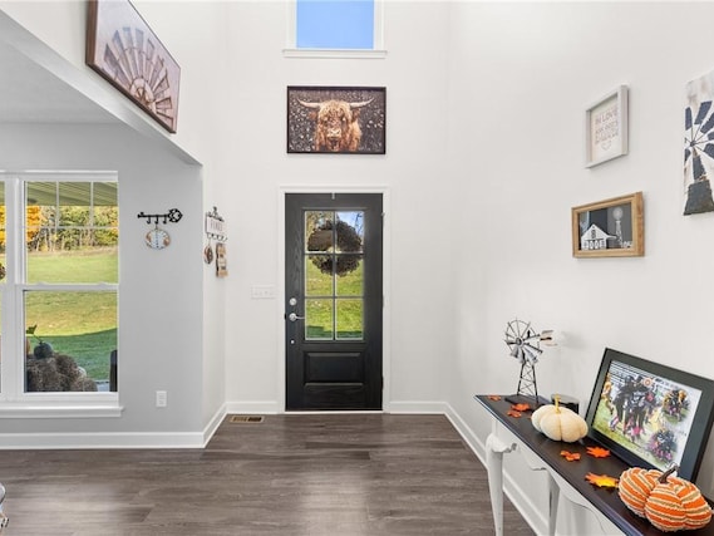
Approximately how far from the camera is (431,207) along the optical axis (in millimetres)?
4171

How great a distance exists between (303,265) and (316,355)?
0.86 meters

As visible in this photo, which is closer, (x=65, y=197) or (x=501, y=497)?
(x=501, y=497)

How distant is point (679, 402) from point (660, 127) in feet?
2.98

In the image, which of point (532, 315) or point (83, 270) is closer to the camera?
point (532, 315)

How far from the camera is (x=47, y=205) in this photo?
130 inches

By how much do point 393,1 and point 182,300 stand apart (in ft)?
10.8

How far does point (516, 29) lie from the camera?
2710mm

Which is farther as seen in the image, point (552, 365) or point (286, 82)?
point (286, 82)

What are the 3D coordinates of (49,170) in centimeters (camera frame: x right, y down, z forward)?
(-228, -73, 320)

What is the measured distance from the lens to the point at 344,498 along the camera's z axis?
103 inches

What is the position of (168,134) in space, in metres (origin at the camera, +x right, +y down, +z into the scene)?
(-1.09, -0.77, 2.53)

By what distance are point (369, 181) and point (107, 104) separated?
2.53 meters

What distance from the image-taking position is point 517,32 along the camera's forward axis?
2.69 metres

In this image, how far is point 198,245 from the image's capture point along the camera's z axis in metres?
3.30

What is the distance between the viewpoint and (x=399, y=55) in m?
4.16

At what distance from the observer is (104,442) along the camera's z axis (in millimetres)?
3262

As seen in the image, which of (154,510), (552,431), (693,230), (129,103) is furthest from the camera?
(154,510)

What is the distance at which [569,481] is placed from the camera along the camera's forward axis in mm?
1401

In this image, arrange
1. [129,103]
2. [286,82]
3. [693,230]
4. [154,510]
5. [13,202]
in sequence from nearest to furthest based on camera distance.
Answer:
[693,230], [129,103], [154,510], [13,202], [286,82]

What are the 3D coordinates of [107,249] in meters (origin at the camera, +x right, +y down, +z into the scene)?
(-1.94, -0.15, 3.36)

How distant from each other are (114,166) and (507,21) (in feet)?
9.51

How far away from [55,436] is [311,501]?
6.86 feet
